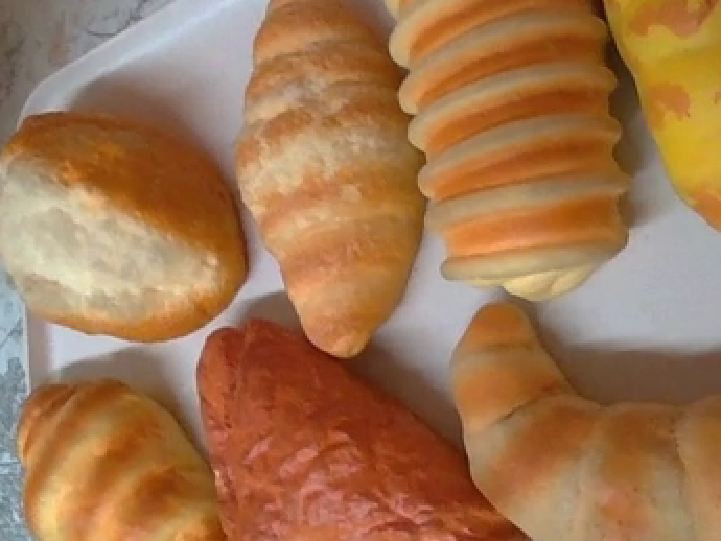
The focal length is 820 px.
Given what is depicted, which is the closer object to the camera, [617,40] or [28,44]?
[617,40]

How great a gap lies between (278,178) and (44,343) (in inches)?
8.21

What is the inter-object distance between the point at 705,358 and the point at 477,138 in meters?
0.091

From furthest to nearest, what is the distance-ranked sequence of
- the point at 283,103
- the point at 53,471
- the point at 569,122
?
the point at 53,471 > the point at 283,103 > the point at 569,122

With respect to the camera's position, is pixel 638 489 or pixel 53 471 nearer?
pixel 638 489

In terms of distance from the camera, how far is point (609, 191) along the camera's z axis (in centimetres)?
23.1

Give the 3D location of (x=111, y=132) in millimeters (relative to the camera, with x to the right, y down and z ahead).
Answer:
(-103, -57, 342)

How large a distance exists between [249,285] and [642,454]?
0.183 meters

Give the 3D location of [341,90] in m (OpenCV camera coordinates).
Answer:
(-0.006, -0.059, 0.275)

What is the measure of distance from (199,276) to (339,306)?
7.6 centimetres

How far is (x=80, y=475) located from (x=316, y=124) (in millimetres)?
172

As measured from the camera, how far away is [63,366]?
408 millimetres

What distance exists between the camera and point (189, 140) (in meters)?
0.362

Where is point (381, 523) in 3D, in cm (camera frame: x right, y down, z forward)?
(0.6, 7.8, 24.7)

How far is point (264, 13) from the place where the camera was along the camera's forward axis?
0.315m

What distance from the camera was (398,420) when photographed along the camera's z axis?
0.264 m

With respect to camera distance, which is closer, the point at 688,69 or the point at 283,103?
the point at 688,69

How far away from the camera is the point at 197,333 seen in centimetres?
35.4

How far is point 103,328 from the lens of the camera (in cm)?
33.8

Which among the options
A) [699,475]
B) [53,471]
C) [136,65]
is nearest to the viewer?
[699,475]

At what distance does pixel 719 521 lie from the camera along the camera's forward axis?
0.632 ft

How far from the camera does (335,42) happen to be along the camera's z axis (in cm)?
28.8

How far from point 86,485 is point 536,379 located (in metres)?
0.189
